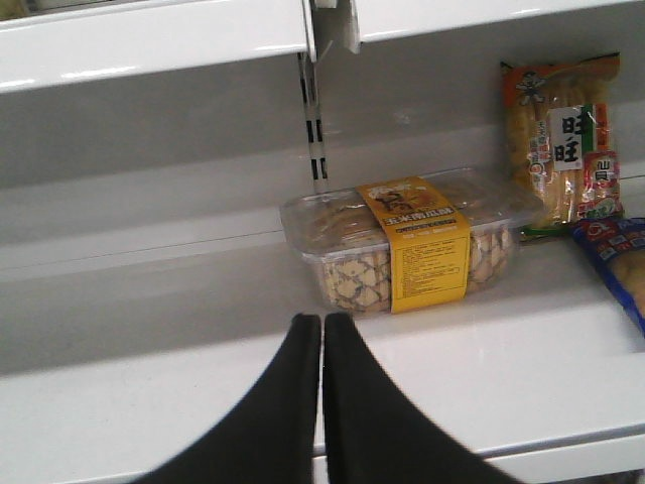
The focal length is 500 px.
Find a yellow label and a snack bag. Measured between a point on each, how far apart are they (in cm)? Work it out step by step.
Yellow label: pixel (426, 231), depth ≈ 43.8 cm
Snack bag: pixel (558, 130), depth ≈ 56.8 cm
Difference in the image plane ≈ 21.0 cm
Depth difference = 56.8 - 43.8 = 13.0 cm
Total distance = √(difference in the image plane² + depth difference²) = √(21.0² + 13.0²) = 24.7 cm
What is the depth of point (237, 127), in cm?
60.7
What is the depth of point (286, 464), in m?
0.061
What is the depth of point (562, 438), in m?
0.328
